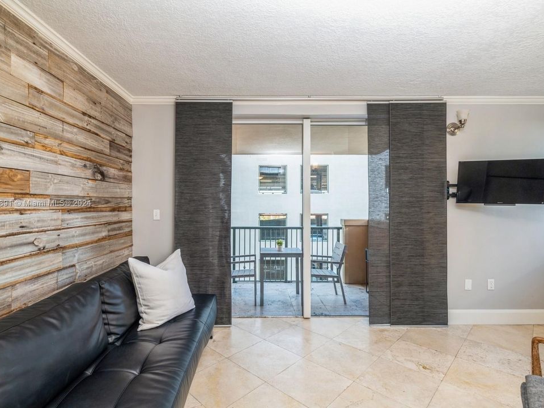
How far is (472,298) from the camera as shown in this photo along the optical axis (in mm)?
2815

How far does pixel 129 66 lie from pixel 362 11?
1884mm

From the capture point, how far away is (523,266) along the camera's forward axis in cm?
280

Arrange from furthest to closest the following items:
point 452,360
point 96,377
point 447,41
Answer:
point 452,360, point 447,41, point 96,377

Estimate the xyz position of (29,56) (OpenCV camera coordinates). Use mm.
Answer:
(-1490, -905, 1571)

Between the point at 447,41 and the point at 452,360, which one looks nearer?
the point at 447,41

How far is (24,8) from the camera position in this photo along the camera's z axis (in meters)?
1.51

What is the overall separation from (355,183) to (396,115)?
861mm

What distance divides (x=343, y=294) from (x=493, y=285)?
5.41 feet

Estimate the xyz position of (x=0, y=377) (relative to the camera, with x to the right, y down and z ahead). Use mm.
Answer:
(-1080, 691, 1016)

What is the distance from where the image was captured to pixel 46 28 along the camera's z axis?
5.49ft

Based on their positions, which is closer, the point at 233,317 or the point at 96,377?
the point at 96,377

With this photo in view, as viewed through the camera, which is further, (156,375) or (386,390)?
(386,390)

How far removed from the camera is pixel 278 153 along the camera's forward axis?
308cm

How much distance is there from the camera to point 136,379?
134 centimetres

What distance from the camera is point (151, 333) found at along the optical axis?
183 centimetres

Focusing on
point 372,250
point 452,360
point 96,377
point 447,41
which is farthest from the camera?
point 372,250

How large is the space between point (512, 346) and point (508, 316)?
562mm

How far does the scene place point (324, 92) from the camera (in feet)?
8.71

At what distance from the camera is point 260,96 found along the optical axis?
277 centimetres

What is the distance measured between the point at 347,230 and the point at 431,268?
976 mm

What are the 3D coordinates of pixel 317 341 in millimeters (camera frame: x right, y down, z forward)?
(443, 1346, 2463)

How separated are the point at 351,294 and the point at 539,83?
2.92 m
